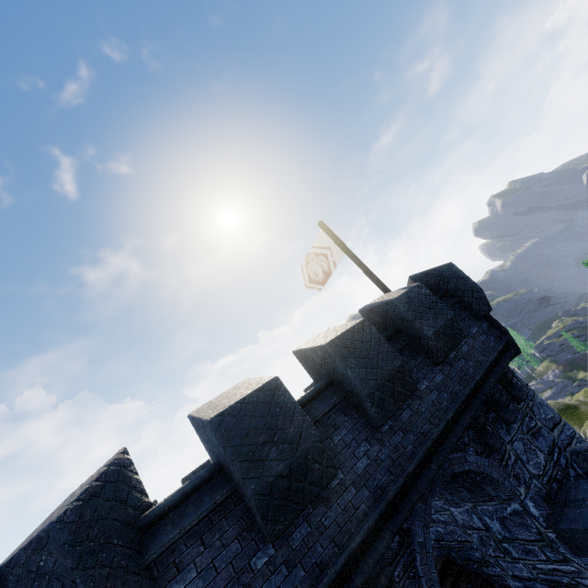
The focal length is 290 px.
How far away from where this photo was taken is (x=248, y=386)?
5273 mm

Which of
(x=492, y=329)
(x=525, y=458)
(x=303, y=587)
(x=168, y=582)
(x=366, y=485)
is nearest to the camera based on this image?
(x=168, y=582)

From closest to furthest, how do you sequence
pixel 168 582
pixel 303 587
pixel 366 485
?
pixel 168 582 → pixel 303 587 → pixel 366 485

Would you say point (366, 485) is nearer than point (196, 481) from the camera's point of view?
No

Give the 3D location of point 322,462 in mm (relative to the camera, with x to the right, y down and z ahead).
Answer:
(451, 2628, 4582)

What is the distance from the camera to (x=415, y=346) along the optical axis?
7.21m

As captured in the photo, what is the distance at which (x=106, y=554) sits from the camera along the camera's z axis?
336cm

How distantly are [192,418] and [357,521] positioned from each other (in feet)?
10.2

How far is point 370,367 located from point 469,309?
480 centimetres

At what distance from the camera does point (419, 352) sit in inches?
281

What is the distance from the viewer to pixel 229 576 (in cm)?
378

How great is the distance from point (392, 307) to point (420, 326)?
784 millimetres

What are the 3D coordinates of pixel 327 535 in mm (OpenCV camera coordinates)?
(497, 3576, 4359)

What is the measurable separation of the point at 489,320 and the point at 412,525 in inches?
239

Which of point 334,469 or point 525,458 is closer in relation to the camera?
point 334,469

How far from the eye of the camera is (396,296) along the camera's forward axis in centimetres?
746

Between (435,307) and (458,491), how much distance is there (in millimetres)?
4512

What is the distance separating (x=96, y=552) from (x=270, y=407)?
2565 millimetres

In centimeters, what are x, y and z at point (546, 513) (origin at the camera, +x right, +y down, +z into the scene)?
(510, 443, 595)

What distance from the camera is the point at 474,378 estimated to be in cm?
714

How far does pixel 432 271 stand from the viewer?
921 cm

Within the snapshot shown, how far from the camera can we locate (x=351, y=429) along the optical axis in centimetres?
545
